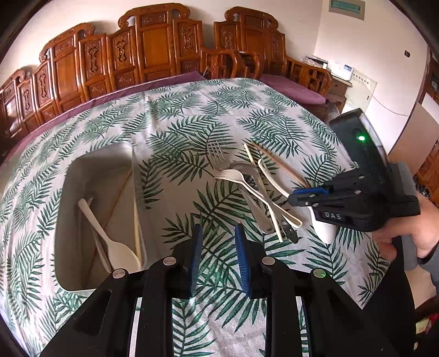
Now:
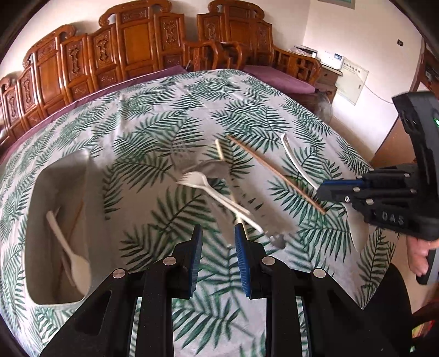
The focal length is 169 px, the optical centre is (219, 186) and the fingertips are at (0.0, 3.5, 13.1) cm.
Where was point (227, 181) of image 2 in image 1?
[257, 179]
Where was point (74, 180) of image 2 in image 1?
[105, 172]
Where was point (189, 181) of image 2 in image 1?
[227, 176]
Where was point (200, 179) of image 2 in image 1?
[238, 175]
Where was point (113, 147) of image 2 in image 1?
[147, 144]
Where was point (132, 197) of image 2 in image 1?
[172, 189]
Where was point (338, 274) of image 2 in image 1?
[350, 261]
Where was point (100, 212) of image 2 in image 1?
[141, 202]
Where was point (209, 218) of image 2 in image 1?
[246, 210]
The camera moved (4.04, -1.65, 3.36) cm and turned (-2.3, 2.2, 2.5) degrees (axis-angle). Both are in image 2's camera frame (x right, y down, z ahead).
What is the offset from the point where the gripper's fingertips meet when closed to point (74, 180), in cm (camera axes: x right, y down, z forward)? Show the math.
In image 1: (105, 172)
Lens distortion: too large to triangulate
Depth ≈ 20.7 cm
Right of the camera ≈ -24.4 cm
Down from the camera ≈ -1.0 cm
From the fingertips = (right, down, depth) - fingertips = (-24.4, -1.0, 20.7) - (0.0, 3.5, 13.1) = (-24.4, -4.5, 7.6) cm
Between the fingers? no
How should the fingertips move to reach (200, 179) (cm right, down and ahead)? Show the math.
In image 1: (238, 175)
Lens distortion: small
Corrected for the turn = (238, 175) rotated by (2.3, -2.2, -2.5) degrees = (231, 168)
Shift in x = 231 - 200 = 31 px
Pixels from centre = 231 - 219 = 12 px
Depth = (focal length · move right - pixels from centre · move ahead) / shift = (169 · 4.04 - 12 · 3.36) / 31 = (682.76 - 40.32) / 31 = 642.44 / 31 = 20.7 cm
Right of the camera = (x - centre x) · depth / focal length = (200 - 219) · 20.7 / 169 = -2.3 cm
Down from the camera = (y - centre y) · depth / focal length = (179 - 186) · 20.7 / 169 = -0.9 cm
From the fingertips = (right, down, depth) - fingertips = (-2.3, -0.9, 20.7) - (0.0, 3.5, 13.1) = (-2.3, -4.4, 7.6) cm
Between the fingers? no
